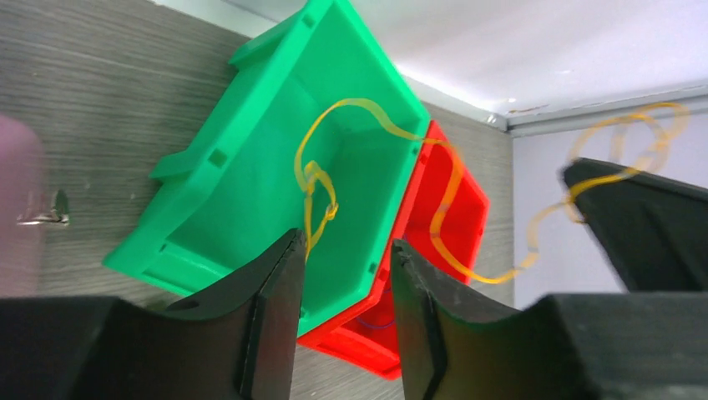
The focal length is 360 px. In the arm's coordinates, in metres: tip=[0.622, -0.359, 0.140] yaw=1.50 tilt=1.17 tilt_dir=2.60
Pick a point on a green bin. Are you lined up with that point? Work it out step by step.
Green bin: pixel (225, 207)
Spot straight below the gripper: (221, 241)
Error right in the picture ~ 0.002 m
Error up in the picture ~ 0.020 m
Picture right, in the arm's axes = (cos(yaw), sin(yaw)) = (cos(1.50), sin(1.50)) = (0.071, 0.997)
Picture up, in the arm's axes = (-sin(yaw), cos(yaw)) = (-0.997, 0.071)
Move = error right * picture right + error up * picture up = 0.002 * (0.071, 0.997) + 0.020 * (-0.997, 0.071) = (-0.020, 0.003) m
Goal = tip + move = (0.622, -0.359) + (-0.020, 0.003) = (0.602, -0.356) m
Length of the move = sqrt((-0.020)**2 + 0.003**2) = 0.02022 m
Lined up (within 0.02 m)? 0.02022 >= 0.02, so no
